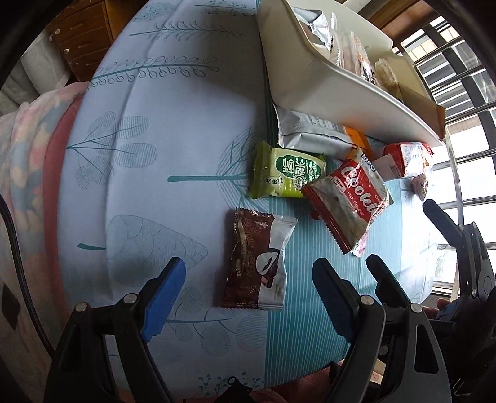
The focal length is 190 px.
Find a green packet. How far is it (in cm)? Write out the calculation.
Position in the image: (281, 171)
Edges: (286, 197), (291, 149)
Span in pixels = sqrt((291 - 286)^2 + (197 - 149)^2) = 48 px
Real span ≈ 4.1 cm
Depth = focal length * real span / span in pixels = 190 * 4.1 / 48 = 16.2 cm
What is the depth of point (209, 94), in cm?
15.7
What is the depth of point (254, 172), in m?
0.157
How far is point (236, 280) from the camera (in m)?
0.142
